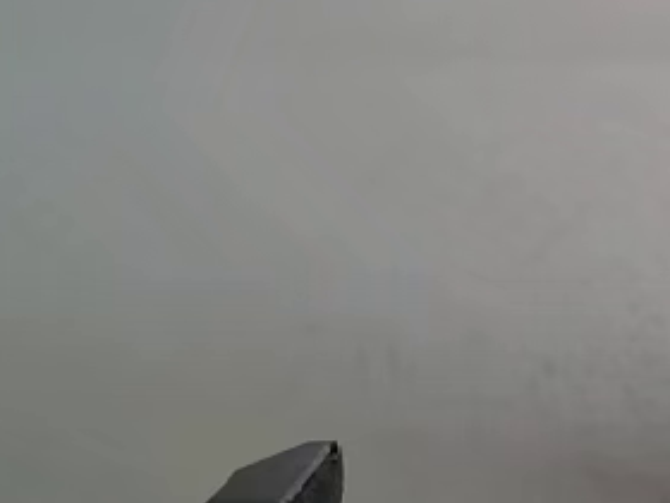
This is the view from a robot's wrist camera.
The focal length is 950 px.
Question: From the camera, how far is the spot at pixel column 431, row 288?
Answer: 187 millimeters.

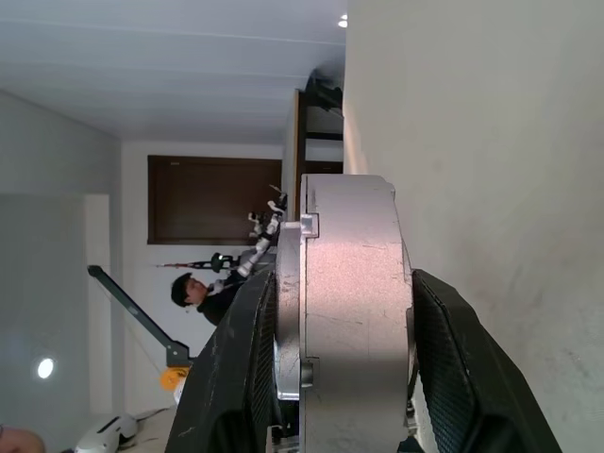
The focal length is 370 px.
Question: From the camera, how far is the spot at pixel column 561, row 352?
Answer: 178 millimeters.

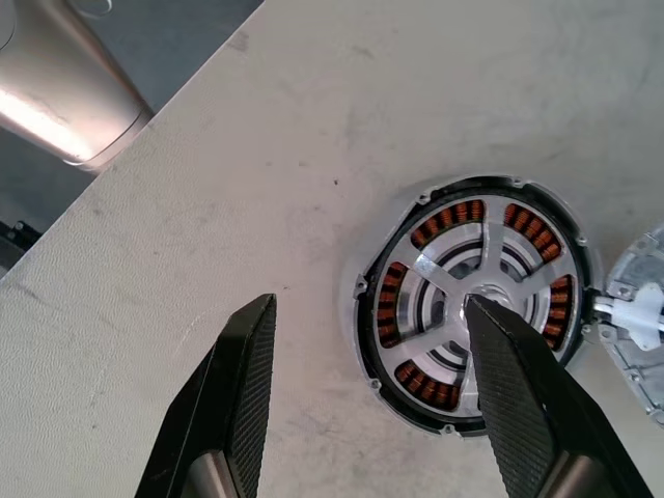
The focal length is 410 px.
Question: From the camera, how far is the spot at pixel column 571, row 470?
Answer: 61 millimeters.

